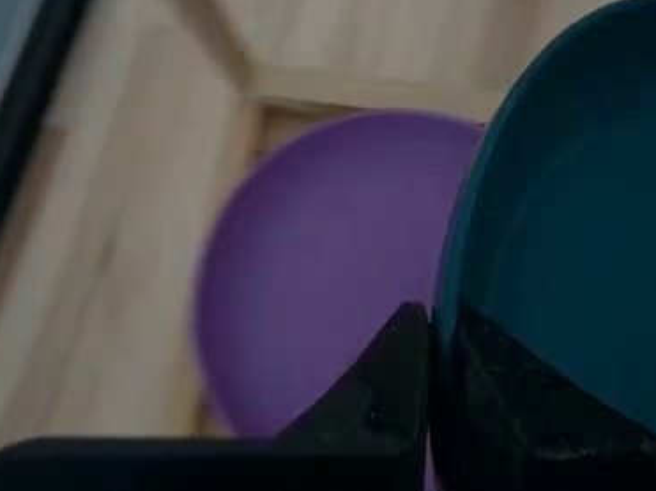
For the log: distance between the purple plate near (315, 255) and the spot at (223, 375)?
Just about 7.4 cm.
Estimate the distance from the camera to the purple plate near (315, 255).
Approximately 30.1 cm.
Which is farther from the spot the photo was taken from, the spot at (75, 75) or the spot at (448, 110)?
The spot at (75, 75).
The spot at (82, 189) — depth?
Depth: 35.3 cm.
Is it the spot at (145, 394) or the spot at (83, 45) that's closer to the camera?
The spot at (145, 394).
what's the real distance the spot at (75, 75) to the spot at (83, 45)
~2.1 cm
